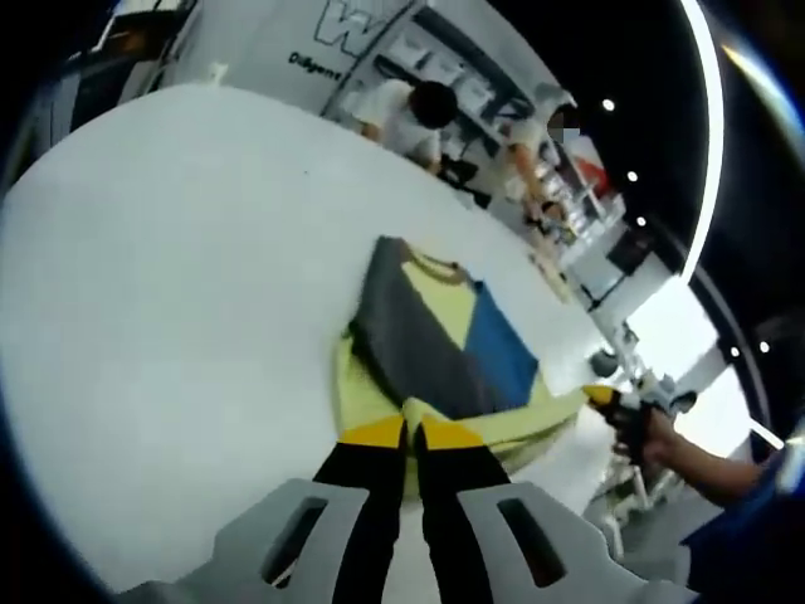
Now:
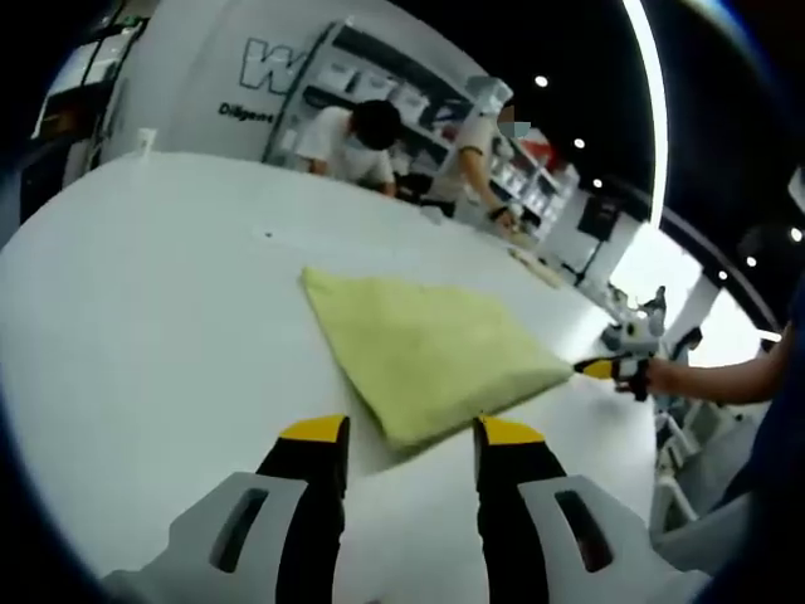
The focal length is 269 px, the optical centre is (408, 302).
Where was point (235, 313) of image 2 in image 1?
[268, 220]
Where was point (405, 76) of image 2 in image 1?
[477, 67]
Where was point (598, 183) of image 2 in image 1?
[641, 221]
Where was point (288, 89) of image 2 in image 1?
[360, 54]
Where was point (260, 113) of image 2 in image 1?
[329, 69]
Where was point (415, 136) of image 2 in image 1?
[471, 125]
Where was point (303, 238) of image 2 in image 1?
[338, 185]
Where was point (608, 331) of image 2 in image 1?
[598, 356]
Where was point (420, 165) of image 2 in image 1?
[472, 154]
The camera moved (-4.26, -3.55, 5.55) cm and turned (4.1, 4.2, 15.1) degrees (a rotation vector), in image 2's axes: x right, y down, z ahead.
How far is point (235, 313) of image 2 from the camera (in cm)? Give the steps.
In image 1: (268, 220)
Lens distortion: too large to triangulate
Depth by eye ≈ 19.2 cm
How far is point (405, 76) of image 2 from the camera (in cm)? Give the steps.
In image 1: (477, 67)
Lens distortion: too large to triangulate
Depth by eye ≈ 193.8 cm
